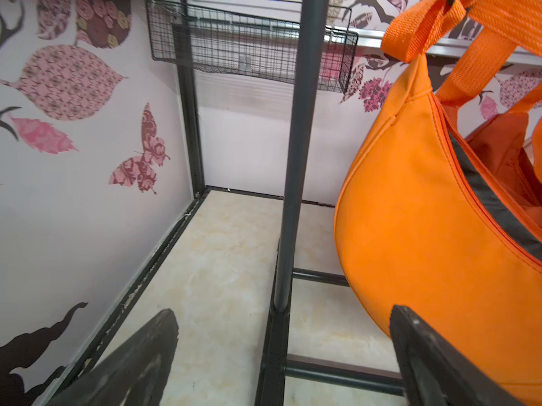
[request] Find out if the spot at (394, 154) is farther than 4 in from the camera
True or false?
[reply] true
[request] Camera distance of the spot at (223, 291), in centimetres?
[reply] 44.1 cm
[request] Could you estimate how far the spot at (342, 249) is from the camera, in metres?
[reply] 0.265 m
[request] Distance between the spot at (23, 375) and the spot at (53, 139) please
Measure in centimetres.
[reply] 29.1 cm
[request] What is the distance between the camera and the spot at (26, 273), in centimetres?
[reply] 30.2 cm
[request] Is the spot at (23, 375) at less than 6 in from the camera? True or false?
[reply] false
